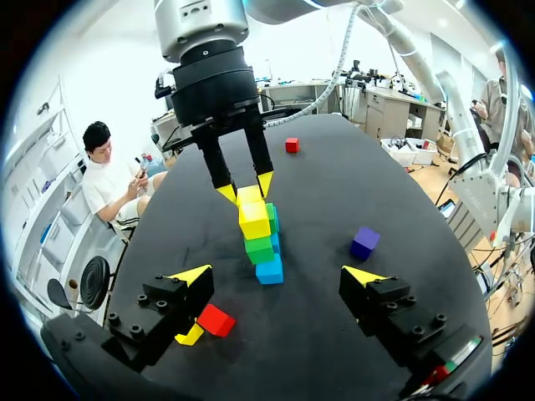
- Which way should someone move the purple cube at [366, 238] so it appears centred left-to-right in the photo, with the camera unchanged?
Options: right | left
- left
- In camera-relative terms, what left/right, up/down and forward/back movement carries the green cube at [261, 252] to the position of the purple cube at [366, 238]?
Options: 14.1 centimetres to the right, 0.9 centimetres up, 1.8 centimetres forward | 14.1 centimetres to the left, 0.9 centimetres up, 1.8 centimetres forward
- 14.1 centimetres to the right, 0.9 centimetres up, 1.8 centimetres forward
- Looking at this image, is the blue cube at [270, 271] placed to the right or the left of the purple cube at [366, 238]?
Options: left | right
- left
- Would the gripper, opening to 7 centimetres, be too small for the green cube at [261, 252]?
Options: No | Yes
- No
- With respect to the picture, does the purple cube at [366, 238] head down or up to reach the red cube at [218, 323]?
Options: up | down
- down
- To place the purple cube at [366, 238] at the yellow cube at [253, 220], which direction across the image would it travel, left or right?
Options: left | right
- left
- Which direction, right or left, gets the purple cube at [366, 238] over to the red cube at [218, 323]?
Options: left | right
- left
